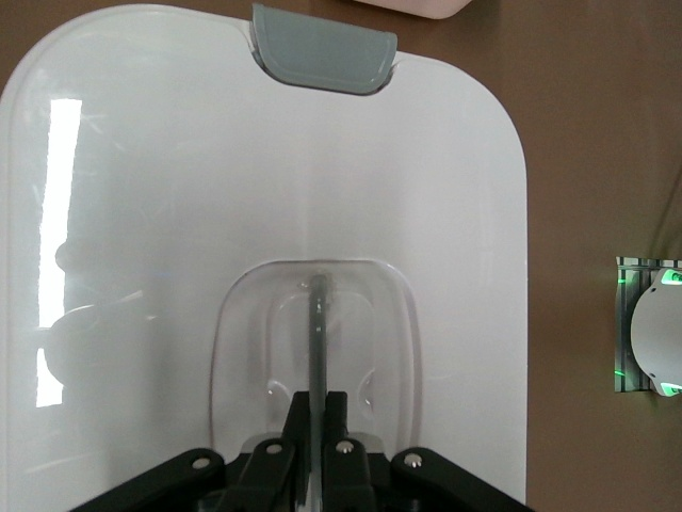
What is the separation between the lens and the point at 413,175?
0.648 feet

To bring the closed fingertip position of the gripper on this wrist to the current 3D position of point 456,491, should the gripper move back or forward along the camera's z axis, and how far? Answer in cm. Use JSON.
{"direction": "back", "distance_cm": 6.8}

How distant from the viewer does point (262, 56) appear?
18.1 centimetres

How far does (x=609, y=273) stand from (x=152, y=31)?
624mm

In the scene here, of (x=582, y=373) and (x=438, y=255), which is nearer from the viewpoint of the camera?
(x=438, y=255)

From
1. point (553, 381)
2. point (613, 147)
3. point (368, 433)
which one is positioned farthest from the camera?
point (613, 147)

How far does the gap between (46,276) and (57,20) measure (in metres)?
0.33

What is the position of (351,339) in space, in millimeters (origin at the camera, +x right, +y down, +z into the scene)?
(3, 37, 196)

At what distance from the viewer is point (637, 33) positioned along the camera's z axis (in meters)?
0.62

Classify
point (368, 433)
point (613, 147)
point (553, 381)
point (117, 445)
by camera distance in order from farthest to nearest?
1. point (613, 147)
2. point (553, 381)
3. point (368, 433)
4. point (117, 445)

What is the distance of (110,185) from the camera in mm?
162

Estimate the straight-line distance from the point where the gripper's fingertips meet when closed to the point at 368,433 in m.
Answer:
0.04

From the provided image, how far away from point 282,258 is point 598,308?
54.5cm

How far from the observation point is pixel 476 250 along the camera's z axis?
0.652 feet

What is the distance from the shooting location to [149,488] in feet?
0.32

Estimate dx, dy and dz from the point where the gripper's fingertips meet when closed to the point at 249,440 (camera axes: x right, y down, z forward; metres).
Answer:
(-0.030, 0.015, 0.012)

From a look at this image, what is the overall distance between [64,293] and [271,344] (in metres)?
0.08

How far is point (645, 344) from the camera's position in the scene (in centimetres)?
56.9

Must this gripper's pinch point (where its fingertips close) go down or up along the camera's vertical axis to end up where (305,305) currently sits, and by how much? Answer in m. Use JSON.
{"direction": "up", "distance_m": 0.042}

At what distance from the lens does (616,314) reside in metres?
0.58

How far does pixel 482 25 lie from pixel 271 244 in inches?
19.03

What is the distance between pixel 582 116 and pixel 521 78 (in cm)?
11.3

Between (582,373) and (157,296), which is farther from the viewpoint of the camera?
(582,373)

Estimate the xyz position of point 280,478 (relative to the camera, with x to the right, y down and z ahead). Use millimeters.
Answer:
(-16, 54, 102)

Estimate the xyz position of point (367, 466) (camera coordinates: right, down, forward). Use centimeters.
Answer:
(0.6, 5.4, 10.8)

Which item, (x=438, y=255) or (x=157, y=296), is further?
(x=438, y=255)

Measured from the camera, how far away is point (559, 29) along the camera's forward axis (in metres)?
0.56
